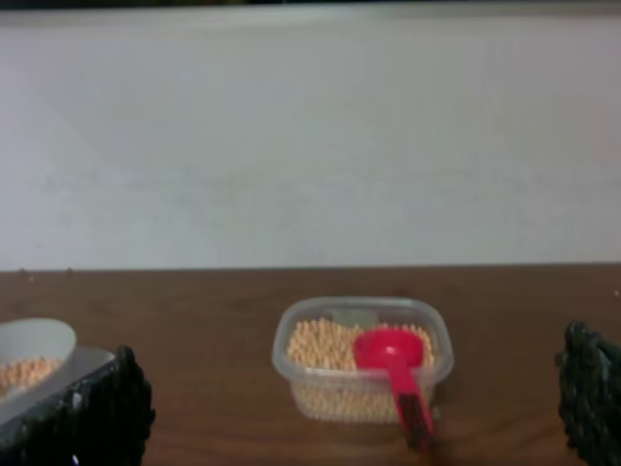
Sideways move to line up with the red scoop at [388, 350], please. Report lengths in inches. Answer: 1.8 to the right
Going 5 inches along the direction the fingers point: short of the red scoop at [388, 350] still? True or false? Answer: True.
